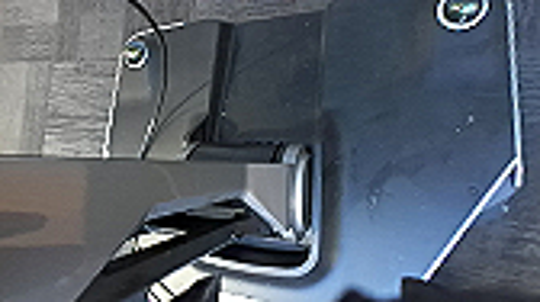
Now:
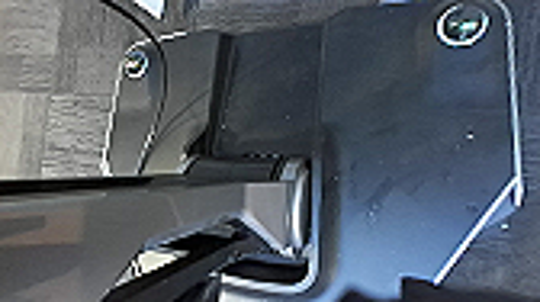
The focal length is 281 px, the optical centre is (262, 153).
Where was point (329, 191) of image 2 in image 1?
[329, 175]
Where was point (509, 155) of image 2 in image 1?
[509, 137]
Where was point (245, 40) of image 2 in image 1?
[245, 28]
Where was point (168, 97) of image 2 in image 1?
[168, 90]
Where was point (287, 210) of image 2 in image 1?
[288, 193]
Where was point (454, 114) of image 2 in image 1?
[455, 97]
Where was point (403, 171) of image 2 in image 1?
[403, 155]
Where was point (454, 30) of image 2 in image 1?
[454, 14]
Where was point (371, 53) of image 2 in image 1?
[371, 38]
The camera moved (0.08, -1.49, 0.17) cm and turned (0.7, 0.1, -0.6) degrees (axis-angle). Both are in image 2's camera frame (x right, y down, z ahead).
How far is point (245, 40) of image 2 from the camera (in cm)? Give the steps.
In image 1: (245, 28)
Lens distortion: small
With the camera's turn undone = (245, 28) rotated by (-0.7, -0.1, 0.6) degrees = (246, 32)
Disparity in y = 32 - 40 = -8 px, too small to triangulate
Estimated depth ~ 53.6 cm
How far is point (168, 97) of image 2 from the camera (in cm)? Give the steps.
In image 1: (168, 90)
Lens distortion: small
With the camera's turn undone = (168, 90) rotated by (-0.7, -0.1, 0.6) degrees = (168, 93)
Disparity in y = 93 - 97 = -4 px, too small to triangulate
Estimated depth ~ 51.9 cm
